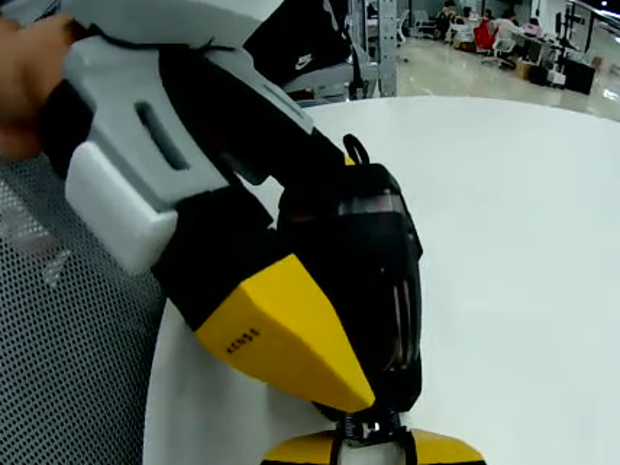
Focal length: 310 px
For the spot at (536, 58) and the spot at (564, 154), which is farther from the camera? the spot at (536, 58)
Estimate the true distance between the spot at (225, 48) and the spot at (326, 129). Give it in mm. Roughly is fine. approximately 234 mm
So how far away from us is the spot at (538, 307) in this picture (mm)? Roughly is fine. approximately 132 mm
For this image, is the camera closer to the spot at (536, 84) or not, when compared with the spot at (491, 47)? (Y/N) Y
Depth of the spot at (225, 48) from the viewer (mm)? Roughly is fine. approximately 122 mm
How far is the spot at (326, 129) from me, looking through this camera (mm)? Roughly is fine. approximately 347 mm
